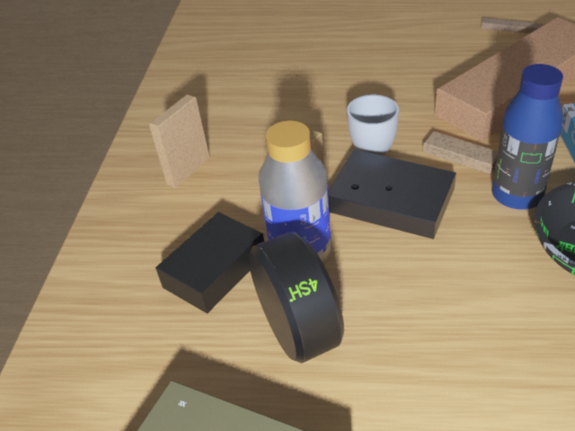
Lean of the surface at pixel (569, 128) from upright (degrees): 0
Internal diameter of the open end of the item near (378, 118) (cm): 4.3
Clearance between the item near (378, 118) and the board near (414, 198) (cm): 1.0
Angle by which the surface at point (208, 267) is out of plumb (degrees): 90
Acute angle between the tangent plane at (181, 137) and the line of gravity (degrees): 0
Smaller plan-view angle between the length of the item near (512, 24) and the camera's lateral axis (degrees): 19
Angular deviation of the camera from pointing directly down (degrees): 46
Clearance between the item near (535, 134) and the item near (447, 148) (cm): 0.8
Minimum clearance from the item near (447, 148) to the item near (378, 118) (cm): 2.7
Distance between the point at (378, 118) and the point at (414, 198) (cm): 11.8
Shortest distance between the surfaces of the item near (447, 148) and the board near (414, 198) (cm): 3.3
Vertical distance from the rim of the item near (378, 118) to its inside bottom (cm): 4.1
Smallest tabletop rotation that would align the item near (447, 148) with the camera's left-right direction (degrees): 34
